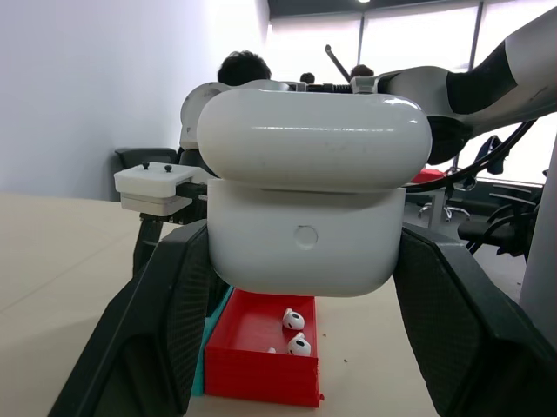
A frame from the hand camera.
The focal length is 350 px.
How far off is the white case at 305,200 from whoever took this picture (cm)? approximately 8.3 centimetres
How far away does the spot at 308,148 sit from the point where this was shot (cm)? approximately 7.2 centimetres
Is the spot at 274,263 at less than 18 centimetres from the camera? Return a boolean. true
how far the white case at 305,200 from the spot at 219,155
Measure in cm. approximately 2.3 centimetres
